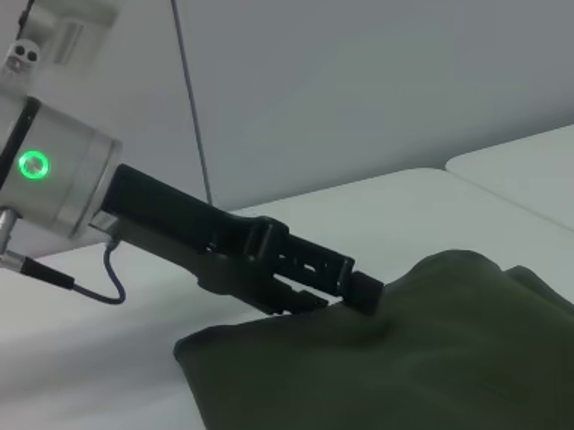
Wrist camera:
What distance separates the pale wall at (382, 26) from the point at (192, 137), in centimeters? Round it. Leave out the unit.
19
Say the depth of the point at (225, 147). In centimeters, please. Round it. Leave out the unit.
76
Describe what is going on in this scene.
A robot arm with a black gripper reaches in from the left towards a piece of dark green cloth. The cloth lies rumpled on a white surface, with a plain pale wall behind it.
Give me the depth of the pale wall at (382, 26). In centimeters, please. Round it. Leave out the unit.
78
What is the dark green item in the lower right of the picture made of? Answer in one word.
Fabric
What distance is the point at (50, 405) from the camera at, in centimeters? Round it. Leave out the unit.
51
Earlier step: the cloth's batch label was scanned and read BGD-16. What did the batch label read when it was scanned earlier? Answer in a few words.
It read BGD-16
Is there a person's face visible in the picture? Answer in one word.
No
